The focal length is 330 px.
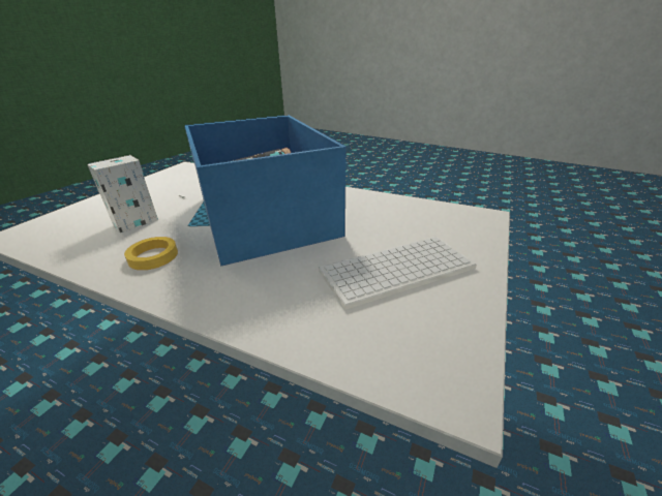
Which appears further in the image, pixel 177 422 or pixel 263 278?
pixel 177 422

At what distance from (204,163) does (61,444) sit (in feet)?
3.148

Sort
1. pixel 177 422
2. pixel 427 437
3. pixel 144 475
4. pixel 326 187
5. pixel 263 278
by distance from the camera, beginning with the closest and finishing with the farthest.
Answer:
pixel 427 437, pixel 263 278, pixel 326 187, pixel 144 475, pixel 177 422

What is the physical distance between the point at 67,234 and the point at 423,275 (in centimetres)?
89.1

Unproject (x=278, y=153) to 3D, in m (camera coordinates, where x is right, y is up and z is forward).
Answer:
(-0.118, 0.214, 0.748)

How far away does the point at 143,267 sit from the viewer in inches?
27.77

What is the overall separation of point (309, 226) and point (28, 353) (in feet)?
4.452

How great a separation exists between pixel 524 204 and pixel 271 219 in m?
2.289

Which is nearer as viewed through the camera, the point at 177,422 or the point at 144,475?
the point at 144,475

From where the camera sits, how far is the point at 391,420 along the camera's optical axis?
0.438 m

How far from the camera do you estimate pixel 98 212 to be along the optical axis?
963 millimetres

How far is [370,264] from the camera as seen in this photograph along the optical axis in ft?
2.243

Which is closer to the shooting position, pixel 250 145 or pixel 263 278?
pixel 263 278

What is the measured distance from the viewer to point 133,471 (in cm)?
93.9

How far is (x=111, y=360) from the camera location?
127.5 cm

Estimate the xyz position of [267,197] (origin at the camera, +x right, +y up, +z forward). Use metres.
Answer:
(-0.131, 0.104, 0.683)

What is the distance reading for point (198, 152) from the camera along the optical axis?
95.2 centimetres

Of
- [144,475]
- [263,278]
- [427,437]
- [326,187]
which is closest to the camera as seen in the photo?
[427,437]

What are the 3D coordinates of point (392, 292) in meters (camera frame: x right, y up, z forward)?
(0.115, -0.084, 0.620)

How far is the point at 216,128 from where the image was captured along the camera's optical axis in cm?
94.1

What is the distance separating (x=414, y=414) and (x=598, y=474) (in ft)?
2.931

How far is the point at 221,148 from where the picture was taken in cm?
97.2

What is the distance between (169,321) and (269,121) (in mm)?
662
